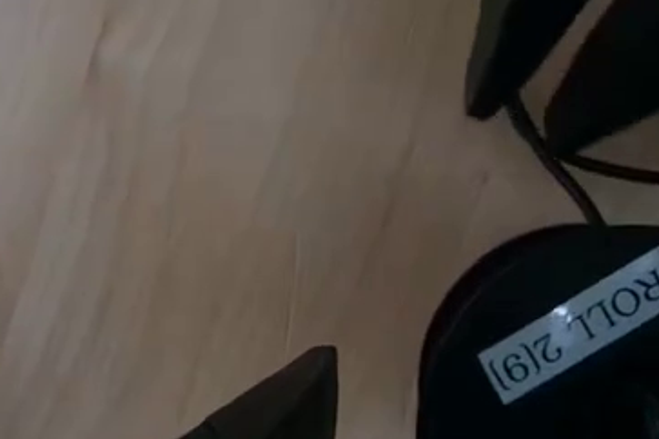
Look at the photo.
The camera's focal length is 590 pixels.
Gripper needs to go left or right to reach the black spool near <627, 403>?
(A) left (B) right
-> B
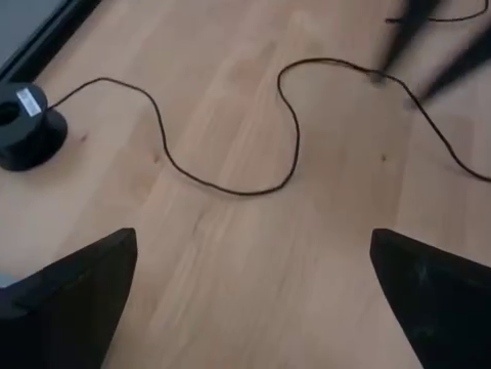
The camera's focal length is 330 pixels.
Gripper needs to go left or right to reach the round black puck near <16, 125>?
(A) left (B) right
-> A
